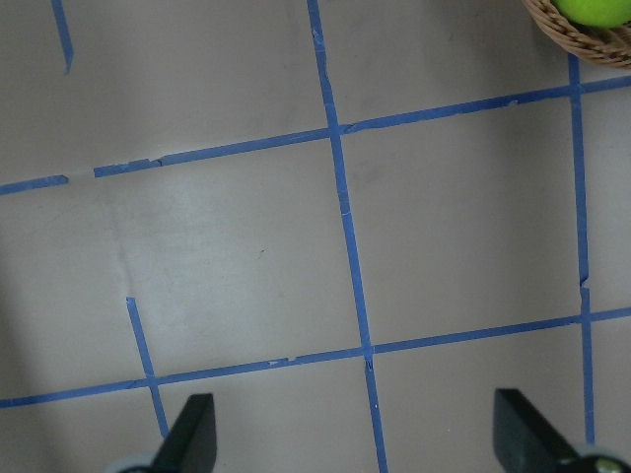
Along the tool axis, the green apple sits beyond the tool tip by 230 mm.
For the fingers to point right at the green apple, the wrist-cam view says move up.
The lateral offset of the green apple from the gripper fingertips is 215 mm right.
